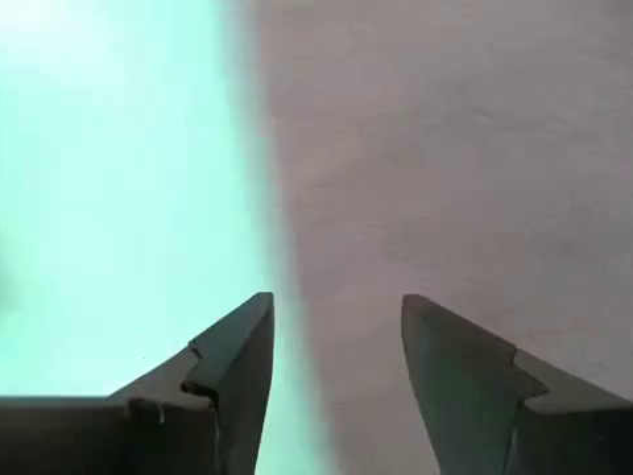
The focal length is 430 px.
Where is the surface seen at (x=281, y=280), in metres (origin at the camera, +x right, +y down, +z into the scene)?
(-0.016, 0.019, 0.187)

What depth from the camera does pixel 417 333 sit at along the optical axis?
9.5 cm

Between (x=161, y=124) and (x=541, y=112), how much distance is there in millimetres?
187

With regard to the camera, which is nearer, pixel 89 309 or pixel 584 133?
pixel 584 133

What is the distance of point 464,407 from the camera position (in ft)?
0.249

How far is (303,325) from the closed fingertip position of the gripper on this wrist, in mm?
71

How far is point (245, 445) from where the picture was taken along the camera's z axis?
0.075m

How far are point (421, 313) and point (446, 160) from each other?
0.091 meters

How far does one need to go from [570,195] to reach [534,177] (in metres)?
0.013

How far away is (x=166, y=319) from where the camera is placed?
20.9 cm

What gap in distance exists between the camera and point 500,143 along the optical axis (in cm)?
16.0

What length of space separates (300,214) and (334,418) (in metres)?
0.085

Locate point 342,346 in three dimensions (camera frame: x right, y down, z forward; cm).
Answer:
(1.0, 4.3, 16.9)

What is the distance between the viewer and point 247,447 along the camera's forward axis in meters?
0.077

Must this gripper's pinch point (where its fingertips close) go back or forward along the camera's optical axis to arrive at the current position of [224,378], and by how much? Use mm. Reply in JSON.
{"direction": "back", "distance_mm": 48}

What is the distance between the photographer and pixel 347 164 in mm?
184

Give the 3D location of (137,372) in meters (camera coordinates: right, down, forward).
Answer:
(-0.091, 0.068, 0.211)

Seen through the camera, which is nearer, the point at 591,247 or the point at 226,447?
the point at 226,447

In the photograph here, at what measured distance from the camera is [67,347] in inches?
9.25

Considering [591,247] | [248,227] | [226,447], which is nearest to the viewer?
[226,447]

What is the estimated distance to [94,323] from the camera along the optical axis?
9.04 inches

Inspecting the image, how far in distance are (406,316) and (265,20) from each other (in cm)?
18.0

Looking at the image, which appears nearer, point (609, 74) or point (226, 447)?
point (226, 447)

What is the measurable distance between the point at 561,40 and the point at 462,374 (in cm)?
14.0

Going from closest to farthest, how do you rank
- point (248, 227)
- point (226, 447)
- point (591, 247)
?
point (226, 447) < point (591, 247) < point (248, 227)

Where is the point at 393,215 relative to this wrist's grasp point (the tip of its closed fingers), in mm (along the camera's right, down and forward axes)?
(26, -28, 62)

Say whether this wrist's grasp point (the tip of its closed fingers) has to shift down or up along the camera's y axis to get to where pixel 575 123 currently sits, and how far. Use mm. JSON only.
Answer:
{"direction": "up", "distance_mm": 58}
